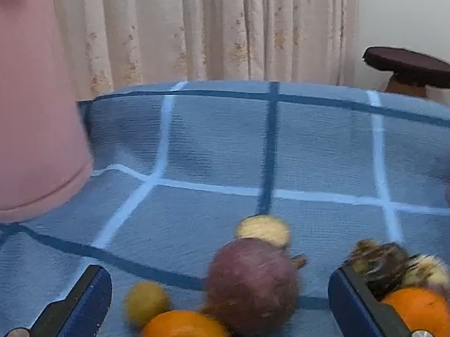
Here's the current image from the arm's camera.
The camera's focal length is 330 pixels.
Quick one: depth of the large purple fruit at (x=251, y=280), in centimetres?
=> About 14.2 centimetres
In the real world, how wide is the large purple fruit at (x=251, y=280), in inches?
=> About 1.8 inches
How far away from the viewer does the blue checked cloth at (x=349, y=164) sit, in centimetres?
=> About 28.5 centimetres
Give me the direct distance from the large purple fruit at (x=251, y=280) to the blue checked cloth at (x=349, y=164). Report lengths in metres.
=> About 0.187 metres
